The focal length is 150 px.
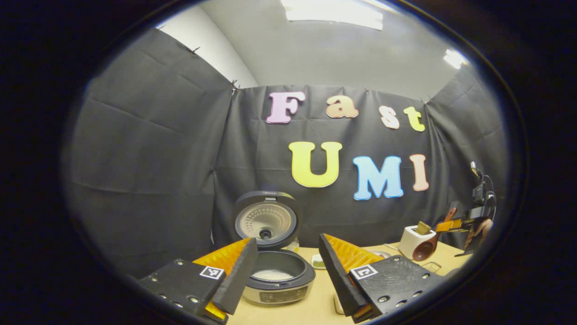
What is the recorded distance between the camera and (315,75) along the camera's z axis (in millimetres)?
2420

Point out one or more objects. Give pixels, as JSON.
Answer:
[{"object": "white toaster", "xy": [413, 235]}, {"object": "wooden spoon", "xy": [426, 248]}]

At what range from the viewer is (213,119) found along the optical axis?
102.0 cm

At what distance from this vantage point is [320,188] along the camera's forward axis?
89.9 centimetres

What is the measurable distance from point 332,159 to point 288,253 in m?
0.688

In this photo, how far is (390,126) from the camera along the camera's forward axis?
91.1cm

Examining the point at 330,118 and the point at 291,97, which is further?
the point at 291,97

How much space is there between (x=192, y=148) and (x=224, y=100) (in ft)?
2.087

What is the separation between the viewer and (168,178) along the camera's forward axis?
2.061ft

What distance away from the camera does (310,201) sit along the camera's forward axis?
35.08 inches

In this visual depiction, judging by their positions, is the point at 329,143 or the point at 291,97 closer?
the point at 329,143

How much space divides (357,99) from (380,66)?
1.835 meters

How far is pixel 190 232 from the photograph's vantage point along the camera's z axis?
2.279 feet

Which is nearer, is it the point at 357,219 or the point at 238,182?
the point at 357,219

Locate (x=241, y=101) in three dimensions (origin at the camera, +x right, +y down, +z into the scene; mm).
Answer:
(-435, -633, 1201)

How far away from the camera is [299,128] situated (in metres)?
1.048

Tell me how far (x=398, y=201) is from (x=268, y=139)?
3.540ft

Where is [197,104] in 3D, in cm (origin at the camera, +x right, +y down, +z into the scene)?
(-66.2, -47.6, 84.0)
